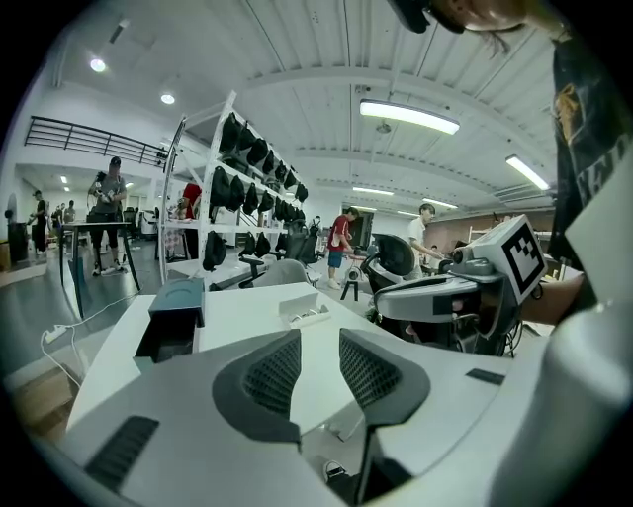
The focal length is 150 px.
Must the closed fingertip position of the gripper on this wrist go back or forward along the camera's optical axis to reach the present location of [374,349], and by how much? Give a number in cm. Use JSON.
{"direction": "back", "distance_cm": 3.7}

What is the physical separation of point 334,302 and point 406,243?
38.8 centimetres

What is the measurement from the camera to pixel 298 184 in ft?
7.43

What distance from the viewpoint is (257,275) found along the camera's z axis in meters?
1.33

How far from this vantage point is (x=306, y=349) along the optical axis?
1.159ft

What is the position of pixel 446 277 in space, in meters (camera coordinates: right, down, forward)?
(0.161, 0.027, 0.157)

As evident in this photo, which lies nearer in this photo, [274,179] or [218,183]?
[218,183]

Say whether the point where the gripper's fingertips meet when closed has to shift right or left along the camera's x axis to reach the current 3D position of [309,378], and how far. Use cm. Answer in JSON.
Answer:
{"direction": "left", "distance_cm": 3.1}

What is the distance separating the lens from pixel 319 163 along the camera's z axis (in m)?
3.65

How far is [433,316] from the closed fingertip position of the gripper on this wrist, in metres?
0.10

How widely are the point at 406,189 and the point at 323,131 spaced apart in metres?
3.34

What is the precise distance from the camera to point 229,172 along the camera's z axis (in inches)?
35.34

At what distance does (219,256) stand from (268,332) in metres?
0.74

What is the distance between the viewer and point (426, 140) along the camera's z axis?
1874 mm

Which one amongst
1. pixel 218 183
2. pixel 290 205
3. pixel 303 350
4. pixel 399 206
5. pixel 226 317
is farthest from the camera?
pixel 399 206

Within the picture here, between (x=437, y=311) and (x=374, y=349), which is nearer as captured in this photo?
(x=374, y=349)

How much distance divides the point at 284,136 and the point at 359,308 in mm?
3350

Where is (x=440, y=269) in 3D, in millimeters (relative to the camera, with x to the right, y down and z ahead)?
(978, 108, 1025)

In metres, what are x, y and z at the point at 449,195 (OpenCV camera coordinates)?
(4.080, -1.928, 3.671)

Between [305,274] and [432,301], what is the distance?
114.6 centimetres

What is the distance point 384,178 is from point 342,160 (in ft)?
4.71

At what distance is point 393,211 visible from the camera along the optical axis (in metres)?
4.42

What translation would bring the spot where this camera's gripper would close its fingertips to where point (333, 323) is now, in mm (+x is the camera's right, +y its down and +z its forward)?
(39, 176, 379)

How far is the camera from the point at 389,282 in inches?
22.10

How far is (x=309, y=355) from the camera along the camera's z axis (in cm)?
33.1

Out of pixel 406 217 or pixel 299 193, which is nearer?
pixel 299 193

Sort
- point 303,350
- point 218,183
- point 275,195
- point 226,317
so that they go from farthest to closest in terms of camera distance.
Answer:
point 275,195
point 218,183
point 226,317
point 303,350
